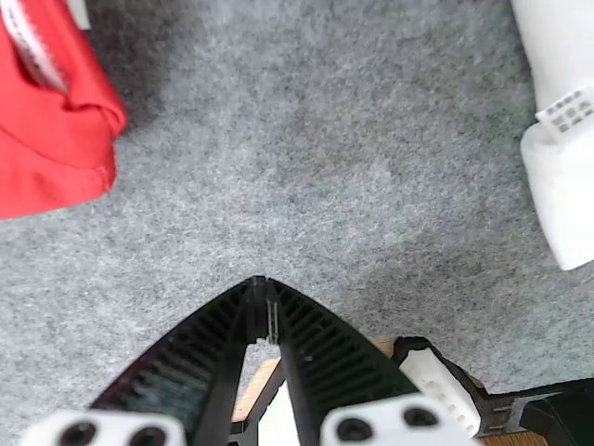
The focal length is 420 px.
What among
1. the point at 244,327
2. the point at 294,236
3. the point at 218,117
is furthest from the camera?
the point at 294,236

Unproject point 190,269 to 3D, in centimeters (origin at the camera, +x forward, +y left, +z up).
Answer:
(16.5, 3.7, -2.0)

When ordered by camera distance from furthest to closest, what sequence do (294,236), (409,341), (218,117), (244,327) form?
(409,341)
(294,236)
(218,117)
(244,327)

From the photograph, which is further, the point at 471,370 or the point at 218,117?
the point at 471,370

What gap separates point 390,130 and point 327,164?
0.024 m

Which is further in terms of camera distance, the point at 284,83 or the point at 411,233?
the point at 411,233

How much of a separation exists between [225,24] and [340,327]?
0.089 metres

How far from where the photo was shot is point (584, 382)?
222 millimetres

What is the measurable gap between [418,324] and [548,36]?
0.121 m

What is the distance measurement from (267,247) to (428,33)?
0.295 ft

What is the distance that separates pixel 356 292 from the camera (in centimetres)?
17.7

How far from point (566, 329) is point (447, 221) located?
0.305 feet

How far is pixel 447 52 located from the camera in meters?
0.128

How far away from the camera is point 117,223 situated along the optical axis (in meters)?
0.152

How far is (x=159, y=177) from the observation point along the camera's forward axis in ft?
0.471

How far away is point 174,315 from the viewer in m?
0.177

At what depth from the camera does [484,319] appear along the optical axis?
189 millimetres

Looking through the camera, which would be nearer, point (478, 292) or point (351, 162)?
point (351, 162)

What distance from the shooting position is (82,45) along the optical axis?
3.46 inches

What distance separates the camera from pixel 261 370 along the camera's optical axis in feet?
0.669

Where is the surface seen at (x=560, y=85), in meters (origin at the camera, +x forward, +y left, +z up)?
(0.125, -0.081, 0.040)

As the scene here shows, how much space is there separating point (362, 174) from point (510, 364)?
13.4 centimetres

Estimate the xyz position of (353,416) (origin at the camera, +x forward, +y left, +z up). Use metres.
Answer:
(0.074, -0.012, -0.035)
